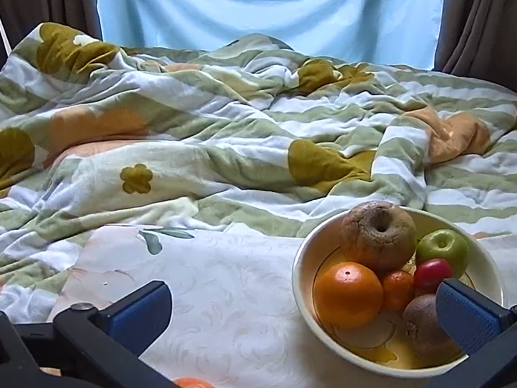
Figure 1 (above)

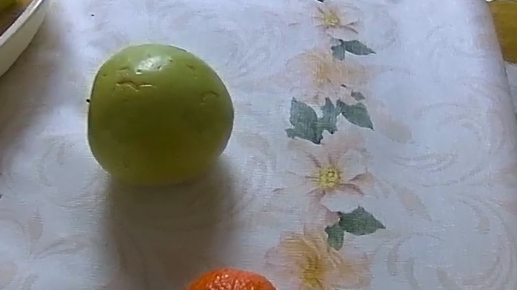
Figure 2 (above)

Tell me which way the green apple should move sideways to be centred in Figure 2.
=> right
